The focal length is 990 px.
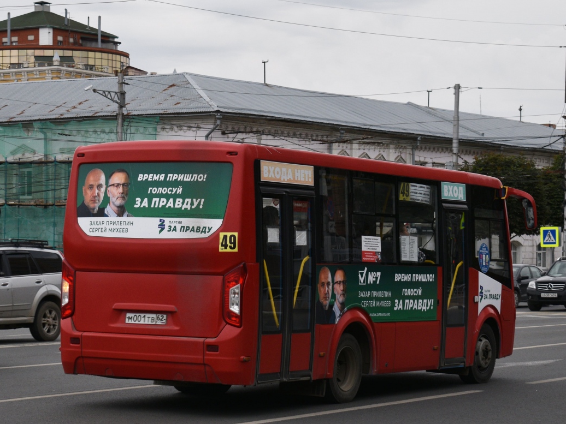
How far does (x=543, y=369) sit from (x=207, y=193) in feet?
24.2

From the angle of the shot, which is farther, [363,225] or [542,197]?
[542,197]

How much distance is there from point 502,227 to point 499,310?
1.16 m

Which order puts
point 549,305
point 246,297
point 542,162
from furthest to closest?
point 542,162 > point 549,305 > point 246,297

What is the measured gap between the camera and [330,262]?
10.1 metres

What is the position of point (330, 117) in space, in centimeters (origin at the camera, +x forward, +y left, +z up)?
(5426, -260, 523)

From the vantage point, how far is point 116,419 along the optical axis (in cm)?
903

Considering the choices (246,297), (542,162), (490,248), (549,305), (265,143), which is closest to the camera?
(246,297)

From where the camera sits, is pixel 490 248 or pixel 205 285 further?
pixel 490 248

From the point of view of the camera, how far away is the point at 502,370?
571 inches

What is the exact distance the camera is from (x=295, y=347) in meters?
9.54

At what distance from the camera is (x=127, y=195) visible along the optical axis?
946 centimetres

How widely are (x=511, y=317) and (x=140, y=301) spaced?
6.30 meters

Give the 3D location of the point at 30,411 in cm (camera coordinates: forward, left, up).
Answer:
(942, 240, -190)

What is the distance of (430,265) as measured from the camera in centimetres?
1178

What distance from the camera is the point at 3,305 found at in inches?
690

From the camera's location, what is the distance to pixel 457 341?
12279 millimetres

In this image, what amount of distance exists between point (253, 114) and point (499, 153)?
57.3 ft

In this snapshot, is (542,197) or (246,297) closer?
(246,297)

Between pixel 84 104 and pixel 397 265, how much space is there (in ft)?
142

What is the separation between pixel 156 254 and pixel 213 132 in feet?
124

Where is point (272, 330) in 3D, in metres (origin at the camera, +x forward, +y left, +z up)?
(9.24, 0.10, -1.11)

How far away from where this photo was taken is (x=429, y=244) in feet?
38.7
